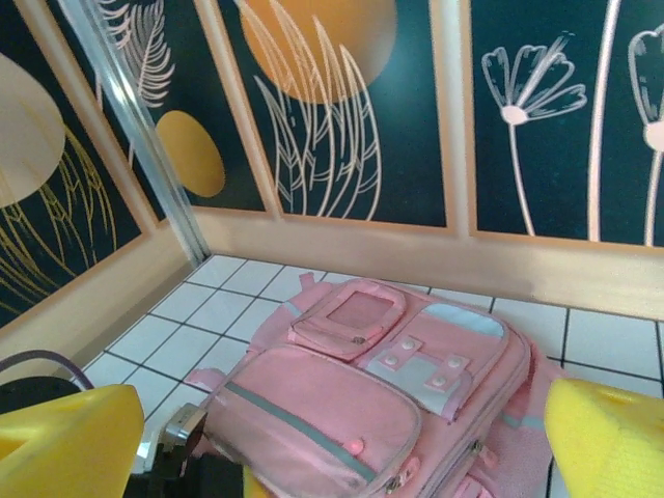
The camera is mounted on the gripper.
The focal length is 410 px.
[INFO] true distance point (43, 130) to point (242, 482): 67cm.
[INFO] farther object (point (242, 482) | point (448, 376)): Point (448, 376).
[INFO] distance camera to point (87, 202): 75cm.
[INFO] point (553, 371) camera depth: 47cm.
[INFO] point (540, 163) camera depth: 49cm.
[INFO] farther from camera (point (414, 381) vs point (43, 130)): Point (43, 130).
